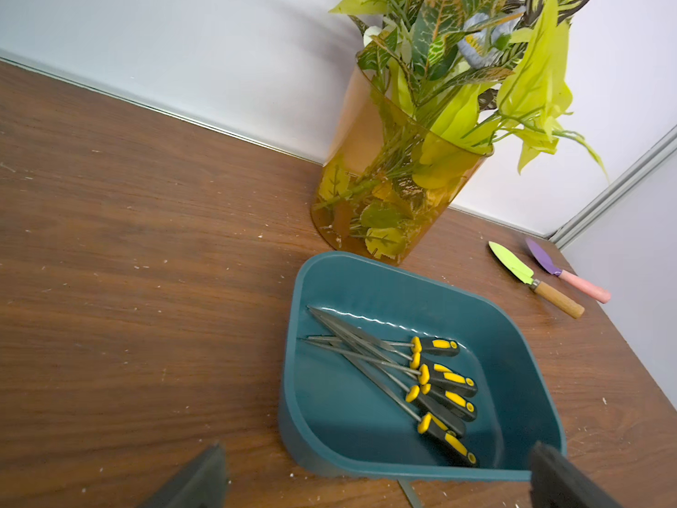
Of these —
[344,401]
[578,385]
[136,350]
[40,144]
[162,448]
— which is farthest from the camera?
[578,385]

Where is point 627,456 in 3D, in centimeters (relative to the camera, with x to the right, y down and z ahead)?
(38.0, 24.8, 34.8)

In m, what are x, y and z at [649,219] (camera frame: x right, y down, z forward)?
(0.656, -0.069, 0.584)

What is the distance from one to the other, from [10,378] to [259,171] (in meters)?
0.282

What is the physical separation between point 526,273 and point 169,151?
569mm

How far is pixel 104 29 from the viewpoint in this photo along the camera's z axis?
0.381 meters

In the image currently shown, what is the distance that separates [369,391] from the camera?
0.268 m

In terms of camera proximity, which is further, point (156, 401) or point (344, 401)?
point (344, 401)

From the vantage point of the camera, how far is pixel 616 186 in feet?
2.117

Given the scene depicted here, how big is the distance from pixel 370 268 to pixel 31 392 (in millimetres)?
230

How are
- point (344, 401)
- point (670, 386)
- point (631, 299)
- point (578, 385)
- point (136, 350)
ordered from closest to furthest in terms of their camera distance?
point (136, 350) < point (344, 401) < point (578, 385) < point (670, 386) < point (631, 299)

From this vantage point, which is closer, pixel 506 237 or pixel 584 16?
pixel 584 16

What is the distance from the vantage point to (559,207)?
689 millimetres

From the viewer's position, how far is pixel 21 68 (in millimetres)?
370

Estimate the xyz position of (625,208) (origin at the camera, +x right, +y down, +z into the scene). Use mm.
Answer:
(641, -97, 626)

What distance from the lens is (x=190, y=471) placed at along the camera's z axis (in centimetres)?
8.1

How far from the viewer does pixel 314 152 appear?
0.502m

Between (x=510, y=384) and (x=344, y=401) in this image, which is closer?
(x=344, y=401)

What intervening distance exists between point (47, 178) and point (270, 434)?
27.3cm

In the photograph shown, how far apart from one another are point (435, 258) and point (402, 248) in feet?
0.326

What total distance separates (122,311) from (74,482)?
0.102m

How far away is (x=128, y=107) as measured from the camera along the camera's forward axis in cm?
39.5

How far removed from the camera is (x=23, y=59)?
0.384m
